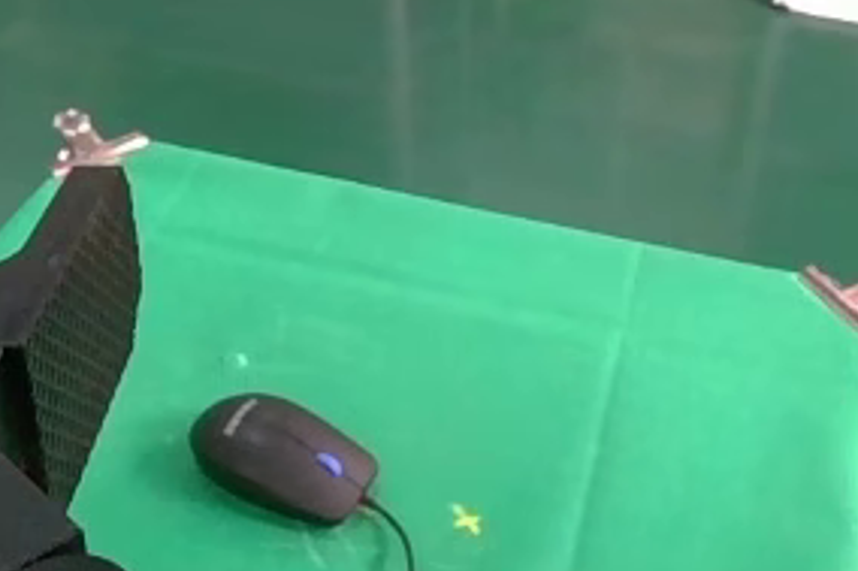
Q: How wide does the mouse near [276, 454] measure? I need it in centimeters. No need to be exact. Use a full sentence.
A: The mouse near [276, 454] is roughly 5 cm across.
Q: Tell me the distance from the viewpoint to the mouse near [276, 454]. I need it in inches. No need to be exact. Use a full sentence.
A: The mouse near [276, 454] is at a depth of 27 in.
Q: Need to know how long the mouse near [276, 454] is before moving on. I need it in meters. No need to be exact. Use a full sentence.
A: The overall length of the mouse near [276, 454] works out to 0.10 m.
